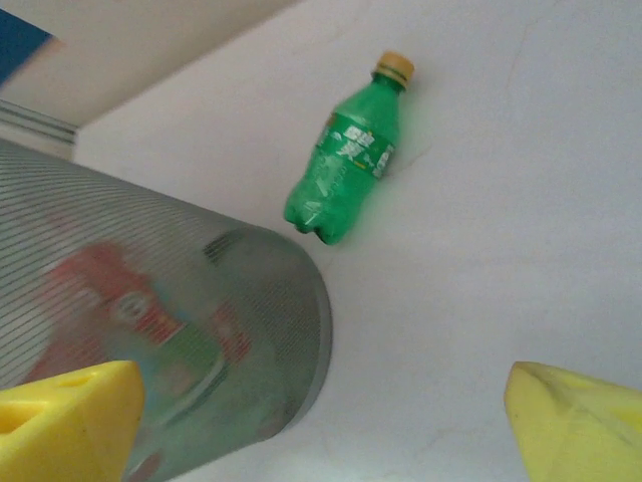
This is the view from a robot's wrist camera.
(1) What are the components, in inches, of the vector that starts at the fingertips and ends at the green bottle? Use camera axes x forward, y left, z up.
Solution: (8.5, -0.8, 3.6)
